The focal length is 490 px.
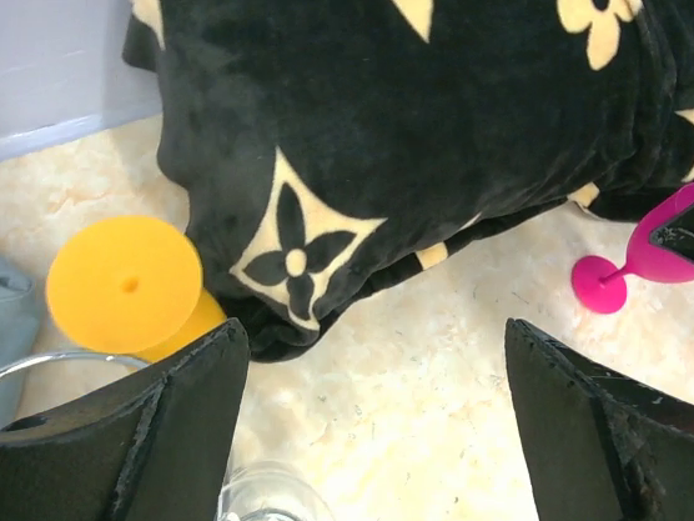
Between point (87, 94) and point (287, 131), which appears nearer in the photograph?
point (287, 131)

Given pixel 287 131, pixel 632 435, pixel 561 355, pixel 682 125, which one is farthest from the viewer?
pixel 682 125

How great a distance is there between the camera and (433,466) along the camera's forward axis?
48.1cm

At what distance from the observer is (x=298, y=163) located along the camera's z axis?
14.85 inches

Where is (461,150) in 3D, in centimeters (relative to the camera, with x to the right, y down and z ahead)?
(9.6, -9.2, 40.4)

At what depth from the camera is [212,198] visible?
42.6 centimetres

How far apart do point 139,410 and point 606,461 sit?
80mm

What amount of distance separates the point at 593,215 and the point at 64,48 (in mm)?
598

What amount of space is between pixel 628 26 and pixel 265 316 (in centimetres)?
43.2

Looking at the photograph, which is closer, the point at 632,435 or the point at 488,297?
the point at 632,435

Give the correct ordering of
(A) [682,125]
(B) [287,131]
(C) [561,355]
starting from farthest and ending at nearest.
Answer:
1. (A) [682,125]
2. (B) [287,131]
3. (C) [561,355]

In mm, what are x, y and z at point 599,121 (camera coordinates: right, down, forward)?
(250, -137, 468)

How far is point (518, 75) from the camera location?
404 mm

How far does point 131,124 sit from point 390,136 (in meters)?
0.324

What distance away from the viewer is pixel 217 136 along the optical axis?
396 millimetres

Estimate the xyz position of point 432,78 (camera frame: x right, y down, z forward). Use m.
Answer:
(0.068, -0.143, 0.382)

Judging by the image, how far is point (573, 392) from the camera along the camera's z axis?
0.092 m

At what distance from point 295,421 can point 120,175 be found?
0.316 metres

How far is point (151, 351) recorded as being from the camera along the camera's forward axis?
258 mm

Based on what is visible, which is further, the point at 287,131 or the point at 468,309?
the point at 468,309

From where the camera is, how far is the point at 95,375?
463 millimetres

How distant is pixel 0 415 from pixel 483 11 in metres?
0.515

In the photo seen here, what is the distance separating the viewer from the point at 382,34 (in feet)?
1.222
